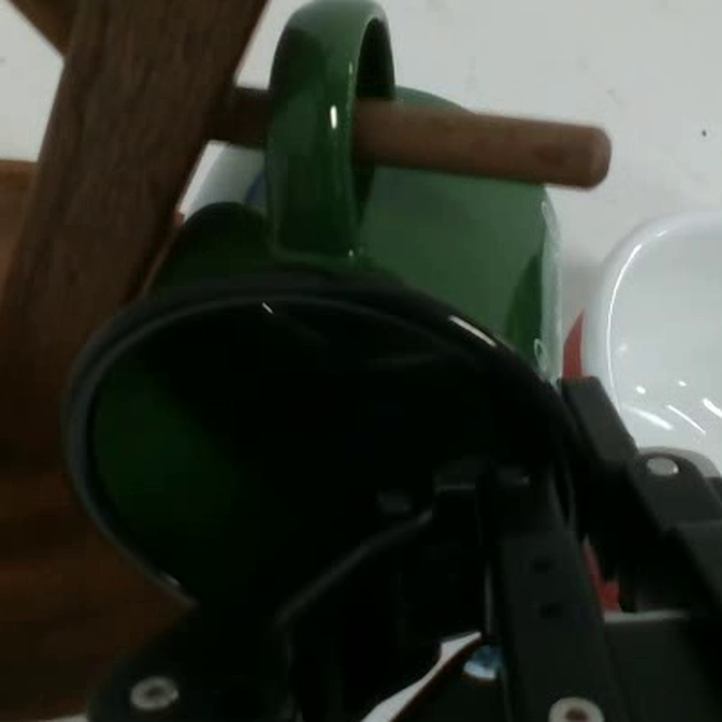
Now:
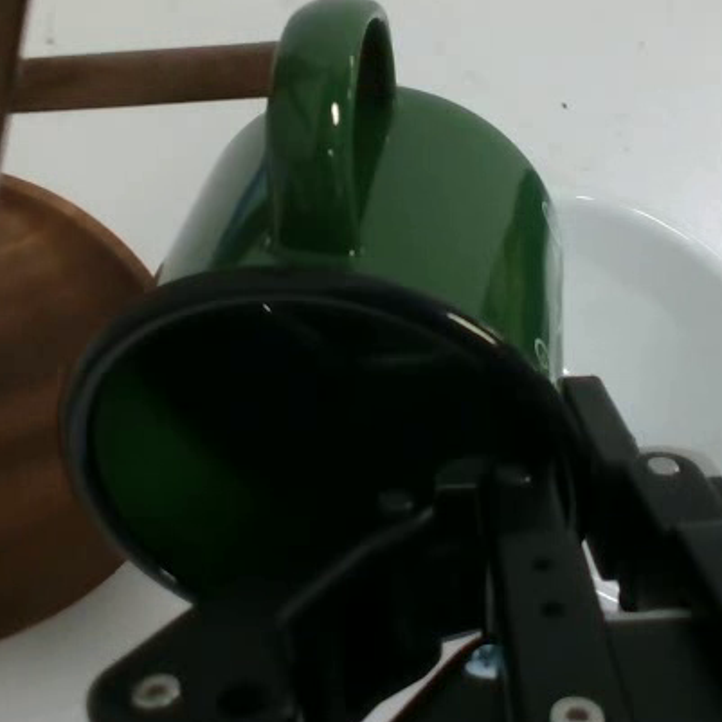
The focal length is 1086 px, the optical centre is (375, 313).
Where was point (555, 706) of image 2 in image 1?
on the gripper
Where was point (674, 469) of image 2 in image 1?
on the gripper
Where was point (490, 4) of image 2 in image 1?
[629, 22]
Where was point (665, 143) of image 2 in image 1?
out of view
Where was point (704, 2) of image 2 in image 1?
out of view
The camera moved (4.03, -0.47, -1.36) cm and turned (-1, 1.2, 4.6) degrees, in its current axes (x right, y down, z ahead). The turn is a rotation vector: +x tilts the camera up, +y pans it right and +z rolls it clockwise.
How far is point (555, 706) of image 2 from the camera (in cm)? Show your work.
Same point in image 1: it moves with the camera, so can't triangulate
Depth ≈ 9.4 cm
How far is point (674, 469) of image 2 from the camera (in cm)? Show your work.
Same point in image 1: it moves with the camera, so can't triangulate
Depth ≈ 15.0 cm
